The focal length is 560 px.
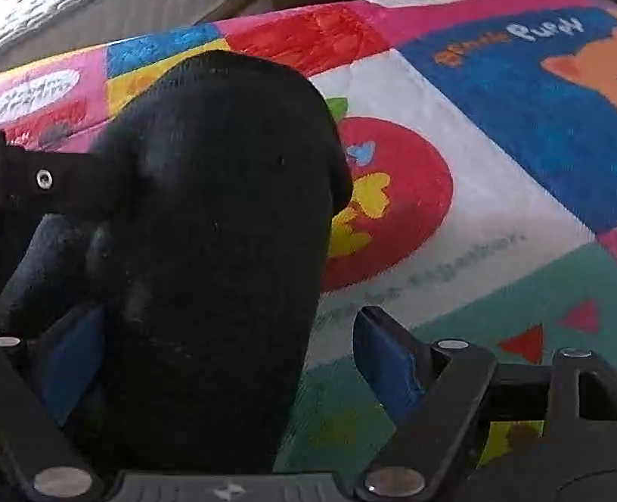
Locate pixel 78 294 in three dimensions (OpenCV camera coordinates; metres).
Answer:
(-0.063, 0.013, 0.149)

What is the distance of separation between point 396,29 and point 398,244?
0.640 feet

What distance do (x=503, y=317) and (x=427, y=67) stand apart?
0.601ft

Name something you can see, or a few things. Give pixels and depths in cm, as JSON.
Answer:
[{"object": "quilt", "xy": [563, 153], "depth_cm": 24.2}]

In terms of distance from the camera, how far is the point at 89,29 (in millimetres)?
874

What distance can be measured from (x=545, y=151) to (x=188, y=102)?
0.170m

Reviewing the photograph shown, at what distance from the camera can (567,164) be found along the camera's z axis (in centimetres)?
23.6

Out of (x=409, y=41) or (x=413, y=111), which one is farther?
(x=409, y=41)

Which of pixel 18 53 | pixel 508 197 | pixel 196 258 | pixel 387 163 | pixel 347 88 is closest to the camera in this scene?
pixel 196 258

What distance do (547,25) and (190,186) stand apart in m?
0.296

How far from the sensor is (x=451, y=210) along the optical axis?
234 millimetres

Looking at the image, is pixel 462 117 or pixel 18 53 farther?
pixel 18 53

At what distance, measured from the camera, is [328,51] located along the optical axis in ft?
1.152

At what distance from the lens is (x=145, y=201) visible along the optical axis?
5.89 inches

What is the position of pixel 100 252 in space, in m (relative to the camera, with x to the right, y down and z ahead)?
(-0.057, 0.001, 0.150)

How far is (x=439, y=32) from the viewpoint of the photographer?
34.2 cm

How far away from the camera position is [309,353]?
0.181 meters

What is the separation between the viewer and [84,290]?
0.149 m
